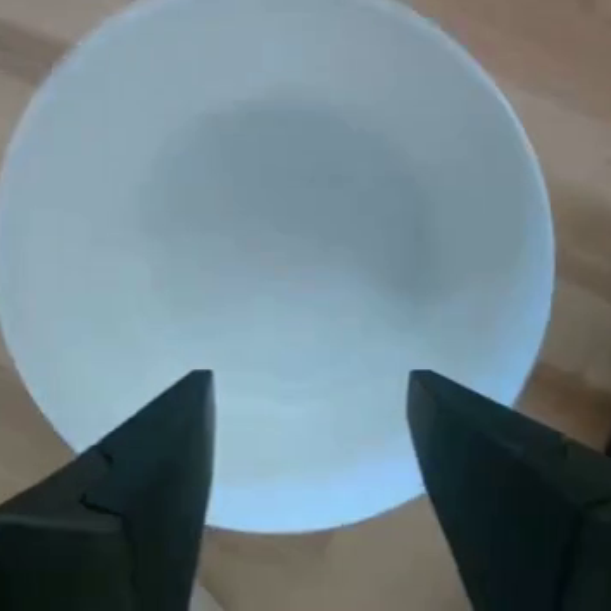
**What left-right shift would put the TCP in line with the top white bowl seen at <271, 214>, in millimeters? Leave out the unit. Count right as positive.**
-11

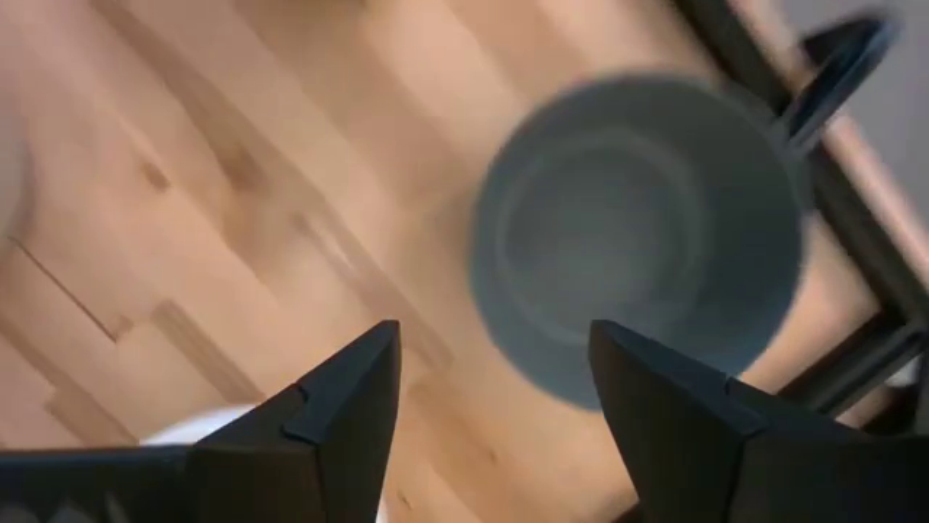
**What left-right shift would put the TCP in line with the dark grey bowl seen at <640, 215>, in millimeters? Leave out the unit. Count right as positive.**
89

